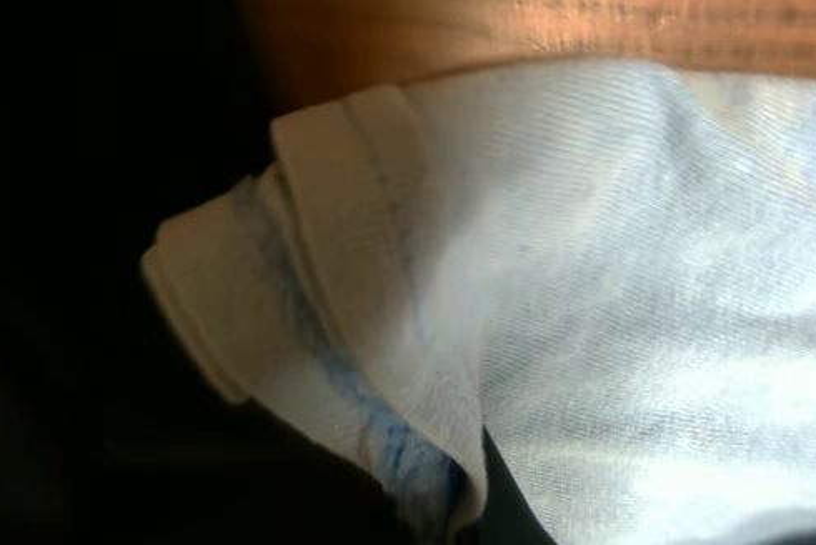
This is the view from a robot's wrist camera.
Operator: How far is it from the fingertips to the cloth at (x=612, y=255)?
Robot: Approx. 44 mm
